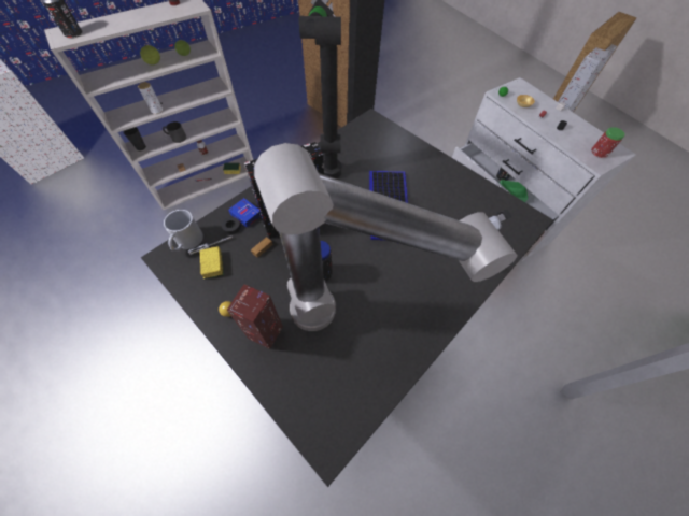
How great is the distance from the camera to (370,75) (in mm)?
2027

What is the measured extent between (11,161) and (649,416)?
140.18 inches

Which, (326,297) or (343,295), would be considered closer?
(326,297)

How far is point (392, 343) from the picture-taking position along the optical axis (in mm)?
925

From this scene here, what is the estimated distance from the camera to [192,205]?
6.745ft

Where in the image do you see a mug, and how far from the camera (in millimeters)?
[184,235], 1016 millimeters

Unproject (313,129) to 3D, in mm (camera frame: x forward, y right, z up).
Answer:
(2435, -221, 928)

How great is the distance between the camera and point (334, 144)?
1.114 metres

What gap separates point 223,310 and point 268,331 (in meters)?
0.167

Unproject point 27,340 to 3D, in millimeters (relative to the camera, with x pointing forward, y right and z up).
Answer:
(1617, -1518, -394)

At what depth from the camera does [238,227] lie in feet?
3.605

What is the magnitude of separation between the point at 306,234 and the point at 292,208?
0.336 ft

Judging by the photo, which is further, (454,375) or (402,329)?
(454,375)

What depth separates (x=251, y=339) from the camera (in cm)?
91.0

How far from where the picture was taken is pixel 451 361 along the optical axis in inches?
62.76

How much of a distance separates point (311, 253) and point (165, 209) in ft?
5.735

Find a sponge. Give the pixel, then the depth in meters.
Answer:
(211, 262), 1.009 meters

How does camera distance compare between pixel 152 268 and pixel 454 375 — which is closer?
pixel 152 268

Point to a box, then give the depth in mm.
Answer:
[255,315], 741 mm

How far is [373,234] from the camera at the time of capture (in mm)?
590
